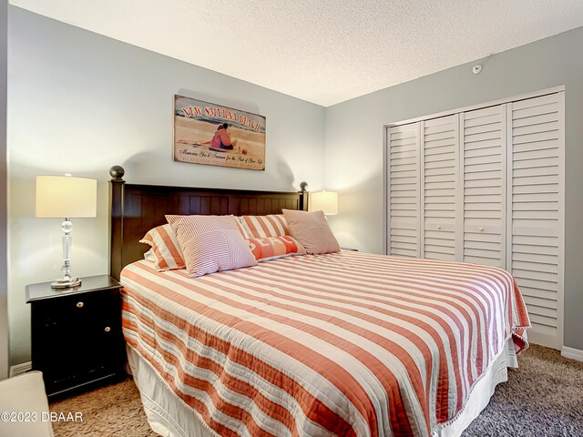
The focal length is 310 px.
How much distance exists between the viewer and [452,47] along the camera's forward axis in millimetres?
2605

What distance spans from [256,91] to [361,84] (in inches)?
44.6

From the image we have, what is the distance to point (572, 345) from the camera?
2.35 metres

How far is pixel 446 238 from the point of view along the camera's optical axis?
3125 mm

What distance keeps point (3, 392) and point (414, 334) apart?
5.19ft

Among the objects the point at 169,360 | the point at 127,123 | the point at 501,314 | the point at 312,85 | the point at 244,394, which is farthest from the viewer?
the point at 312,85

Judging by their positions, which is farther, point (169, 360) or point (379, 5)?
point (379, 5)

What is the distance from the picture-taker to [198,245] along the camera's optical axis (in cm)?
198

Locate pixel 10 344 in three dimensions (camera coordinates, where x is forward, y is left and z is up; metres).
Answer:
(2.04, 1.84, -0.83)

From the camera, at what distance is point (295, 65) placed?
2.90m

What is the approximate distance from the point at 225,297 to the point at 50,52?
2166mm

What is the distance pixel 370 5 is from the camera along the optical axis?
6.77 feet

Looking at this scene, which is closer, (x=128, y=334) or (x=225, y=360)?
(x=225, y=360)

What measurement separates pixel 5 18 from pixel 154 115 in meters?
1.10

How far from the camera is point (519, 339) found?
6.69 ft

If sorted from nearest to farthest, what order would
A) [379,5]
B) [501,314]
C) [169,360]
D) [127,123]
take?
[169,360]
[501,314]
[379,5]
[127,123]

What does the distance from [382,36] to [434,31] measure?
0.38 meters

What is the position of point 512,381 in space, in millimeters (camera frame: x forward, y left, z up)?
(1999, -1421, -1052)

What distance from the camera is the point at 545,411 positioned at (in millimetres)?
1698

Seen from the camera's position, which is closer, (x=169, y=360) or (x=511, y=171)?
(x=169, y=360)

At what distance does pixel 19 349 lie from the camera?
2061mm

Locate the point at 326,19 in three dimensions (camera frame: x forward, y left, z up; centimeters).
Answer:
(222, -25, 142)

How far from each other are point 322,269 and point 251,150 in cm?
171
